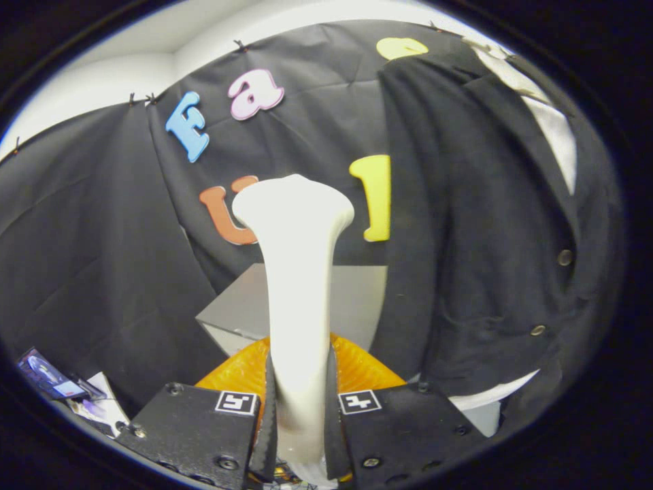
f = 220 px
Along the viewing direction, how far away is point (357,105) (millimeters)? About 512 millimeters from the camera.
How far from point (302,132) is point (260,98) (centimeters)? My estimate is 21.3 centimeters.
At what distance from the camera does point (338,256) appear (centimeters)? Looks like 78.6 centimeters.
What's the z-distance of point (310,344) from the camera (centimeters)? Maybe 10.5 centimeters.
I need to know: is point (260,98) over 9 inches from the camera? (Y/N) Y
